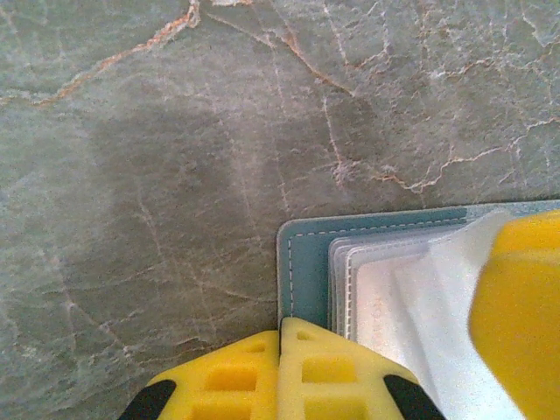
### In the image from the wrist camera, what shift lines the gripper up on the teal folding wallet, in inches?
0.2 in to the right, then 1.0 in up

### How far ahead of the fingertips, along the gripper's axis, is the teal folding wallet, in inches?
0.4 in

